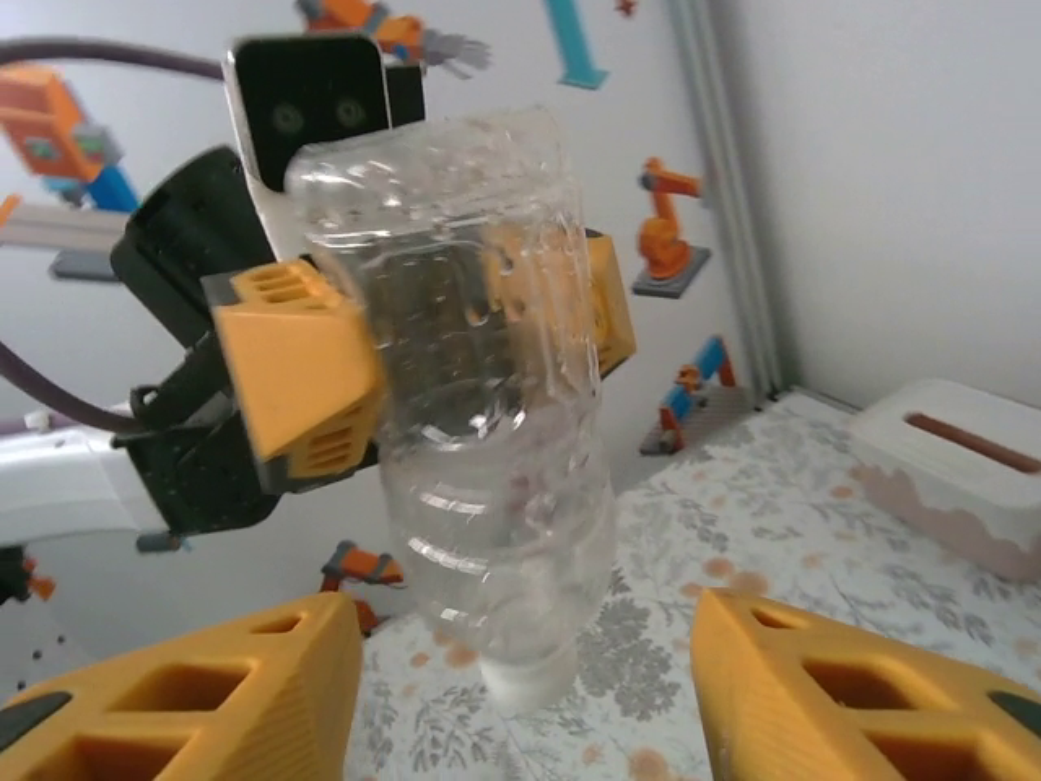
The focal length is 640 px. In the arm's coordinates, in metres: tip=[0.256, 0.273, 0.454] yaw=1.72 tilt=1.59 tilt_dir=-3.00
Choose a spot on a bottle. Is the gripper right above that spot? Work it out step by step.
Bottle: at (482, 391)
Going straight down, the gripper lands: below the picture
Error right in the picture: about -0.004 m
Error up in the picture: about 0.051 m
Picture right, in the arm's axes = (cos(yaw), sin(yaw)) = (cos(1.72), sin(1.72)) = (-0.149, 0.989)
Picture up, in the arm's axes = (-sin(yaw), cos(yaw)) = (-0.989, -0.149)
Move = error right * picture right + error up * picture up = -0.004 * (-0.149, 0.989) + 0.051 * (-0.989, -0.149) = (-0.050, -0.012) m
New position = tip + move = (0.256, 0.273) + (-0.050, -0.012) = (0.206, 0.261) m
Length of the move = sqrt((-0.050)^2 + (-0.012)^2) = 0.051 m
Lined up (within 0.02 m)? 0.051 >= 0.02, so no
